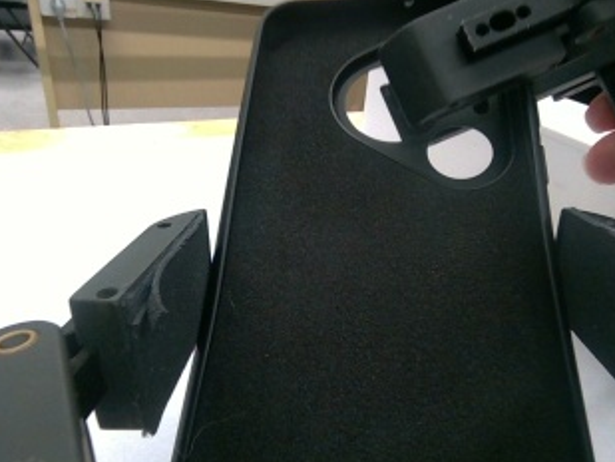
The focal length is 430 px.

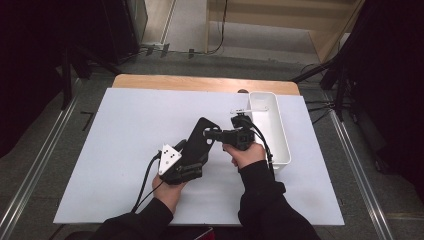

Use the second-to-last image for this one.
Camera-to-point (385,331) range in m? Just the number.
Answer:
0.088
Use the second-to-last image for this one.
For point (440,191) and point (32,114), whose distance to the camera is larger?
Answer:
point (32,114)
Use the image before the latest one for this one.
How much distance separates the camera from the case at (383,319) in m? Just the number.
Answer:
0.089
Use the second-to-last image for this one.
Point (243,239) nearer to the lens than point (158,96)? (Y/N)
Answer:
Y
